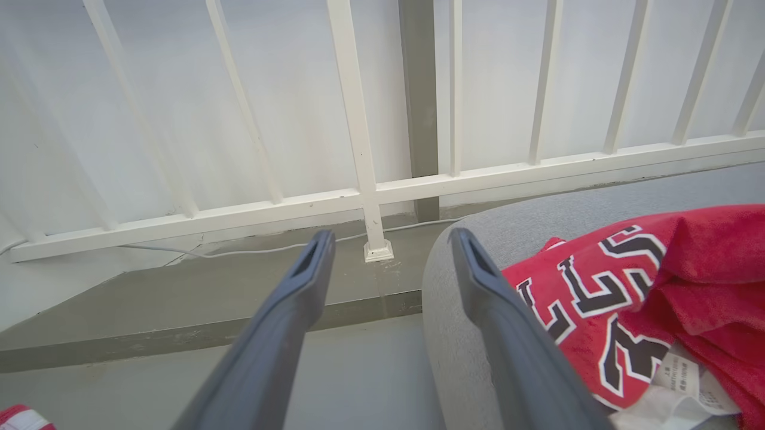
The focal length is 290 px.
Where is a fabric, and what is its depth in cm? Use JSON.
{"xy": [686, 255], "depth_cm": 13.5}
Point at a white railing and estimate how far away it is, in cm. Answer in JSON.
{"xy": [370, 194], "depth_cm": 66.1}
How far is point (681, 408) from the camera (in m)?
0.15
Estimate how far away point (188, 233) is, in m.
0.66
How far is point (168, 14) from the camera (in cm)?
66.0
